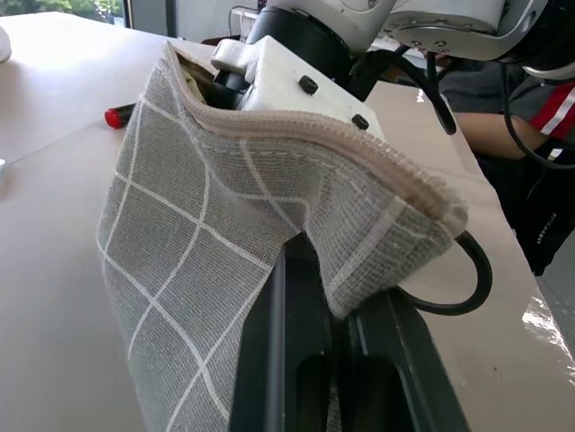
Q1. Less than 8.1 inches from the camera: is that where the surface at (x=217, y=326) is?
A1. yes

Q2. Less than 13 inches from the camera: is that where the surface at (x=535, y=284) is?
A2. yes

Q3. Less than 8 inches from the camera: is that where the grey plaid pouch at (x=206, y=261) is?
A3. yes

Q4. Less than 2 inches from the camera: is that where the surface at (x=323, y=280) is?
A4. no

